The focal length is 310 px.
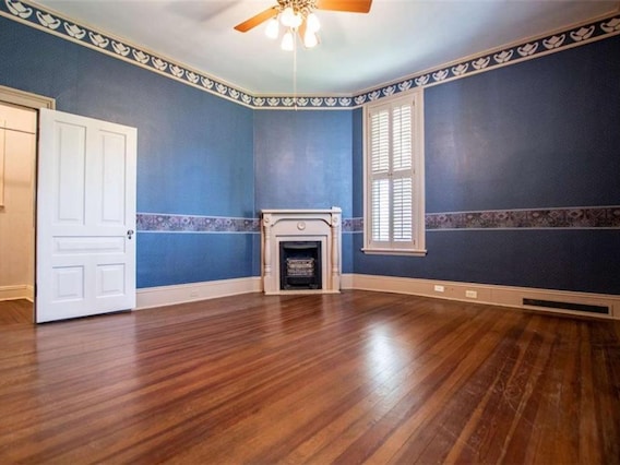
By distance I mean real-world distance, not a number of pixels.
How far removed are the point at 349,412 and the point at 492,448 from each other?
574mm

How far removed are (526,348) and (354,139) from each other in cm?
374

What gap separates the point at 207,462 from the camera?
1.12 metres

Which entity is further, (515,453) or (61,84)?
(61,84)

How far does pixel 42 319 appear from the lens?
2.90 metres

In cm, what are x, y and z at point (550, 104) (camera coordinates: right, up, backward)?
(272, 146, -366)

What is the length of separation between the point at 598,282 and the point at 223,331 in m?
3.86

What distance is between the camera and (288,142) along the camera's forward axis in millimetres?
5017

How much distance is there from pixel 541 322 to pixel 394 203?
90.0 inches

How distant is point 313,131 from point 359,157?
86 cm

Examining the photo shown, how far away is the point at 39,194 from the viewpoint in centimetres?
293

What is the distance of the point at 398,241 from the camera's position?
15.4 ft

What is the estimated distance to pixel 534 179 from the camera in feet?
12.3

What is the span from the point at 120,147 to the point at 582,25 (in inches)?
206

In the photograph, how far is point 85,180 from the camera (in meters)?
3.21

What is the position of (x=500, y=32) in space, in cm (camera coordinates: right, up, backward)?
(216, 228, -364)

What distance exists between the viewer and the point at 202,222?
171 inches

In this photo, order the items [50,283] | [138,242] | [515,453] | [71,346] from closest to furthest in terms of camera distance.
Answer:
1. [515,453]
2. [71,346]
3. [50,283]
4. [138,242]

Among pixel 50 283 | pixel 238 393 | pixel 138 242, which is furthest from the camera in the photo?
pixel 138 242

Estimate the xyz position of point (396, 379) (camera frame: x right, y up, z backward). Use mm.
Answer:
(501, -855, -1838)

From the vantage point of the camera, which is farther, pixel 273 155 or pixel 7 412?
pixel 273 155

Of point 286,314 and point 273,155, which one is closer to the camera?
point 286,314

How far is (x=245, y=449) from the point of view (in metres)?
1.20
